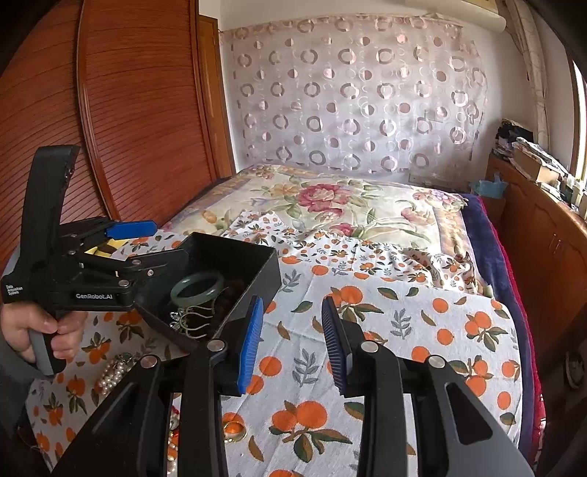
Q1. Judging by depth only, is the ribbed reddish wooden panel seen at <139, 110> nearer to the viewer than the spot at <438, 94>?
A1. Yes

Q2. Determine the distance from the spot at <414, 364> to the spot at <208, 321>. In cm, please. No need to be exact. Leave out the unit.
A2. 20

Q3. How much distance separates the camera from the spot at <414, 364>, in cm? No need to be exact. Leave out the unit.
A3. 7

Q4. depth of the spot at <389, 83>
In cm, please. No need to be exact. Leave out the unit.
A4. 132

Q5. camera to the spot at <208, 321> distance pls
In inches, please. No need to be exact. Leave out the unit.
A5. 9

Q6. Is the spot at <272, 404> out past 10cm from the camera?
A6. Yes

